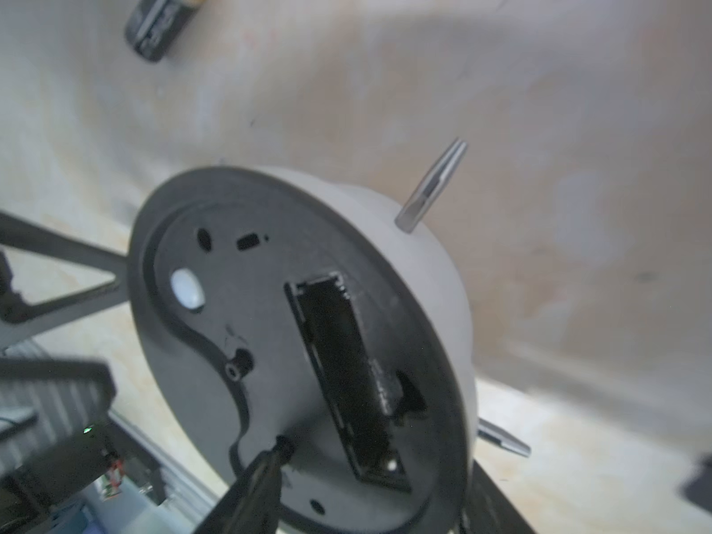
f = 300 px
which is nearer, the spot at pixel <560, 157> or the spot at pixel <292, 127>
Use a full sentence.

In the depth comparison of the spot at pixel <560, 157> and the spot at pixel <292, 127>, the closer one is the spot at pixel <560, 157>.

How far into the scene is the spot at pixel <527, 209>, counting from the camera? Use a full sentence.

Seen from the camera, the spot at pixel <527, 209> lies at a depth of 3.4 inches.

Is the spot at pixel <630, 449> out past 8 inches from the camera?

nope

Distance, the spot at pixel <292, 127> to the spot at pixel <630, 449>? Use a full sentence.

The segment joining the spot at pixel <292, 127> and the spot at pixel <630, 449> has a length of 6.1 inches.

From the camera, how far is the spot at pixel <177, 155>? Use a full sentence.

The z-distance from the camera to the spot at pixel <177, 155> is 6.2 inches.

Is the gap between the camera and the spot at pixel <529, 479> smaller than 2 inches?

nope

